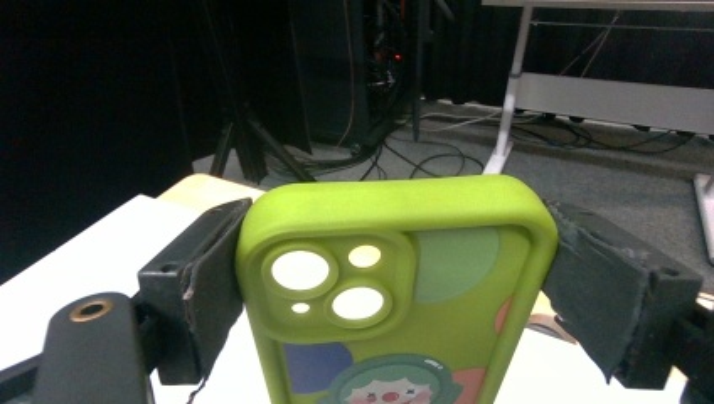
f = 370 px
- Estimate the camera's range to pixel (263, 61). Use centimetres. Digits only.
= 138.3
- Less than 100 centimeters from the camera: is that where pixel (349, 42) is?
= nope
- How far off is pixel (430, 317) from whoever took this picture, in centimetres? Digits only.
= 9.0
